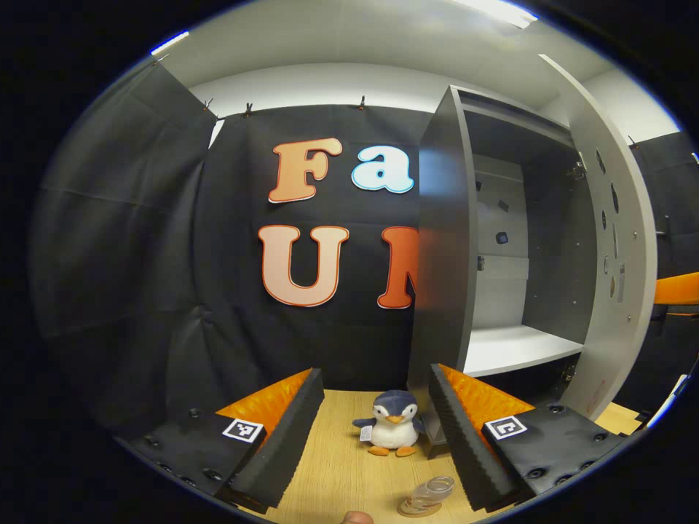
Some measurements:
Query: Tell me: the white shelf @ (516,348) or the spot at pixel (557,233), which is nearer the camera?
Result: white shelf @ (516,348)
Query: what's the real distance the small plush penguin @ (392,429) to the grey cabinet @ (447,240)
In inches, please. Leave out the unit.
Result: 19.2
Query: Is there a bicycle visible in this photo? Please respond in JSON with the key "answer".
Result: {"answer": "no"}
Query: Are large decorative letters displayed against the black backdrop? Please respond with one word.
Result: Yes
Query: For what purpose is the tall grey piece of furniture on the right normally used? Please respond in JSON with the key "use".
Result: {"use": "storing items"}
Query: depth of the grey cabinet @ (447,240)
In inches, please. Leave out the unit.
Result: 15.9
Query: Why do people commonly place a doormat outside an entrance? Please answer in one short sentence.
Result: A doormat allows people to wipe dirt and moisture from their shoes before entering.
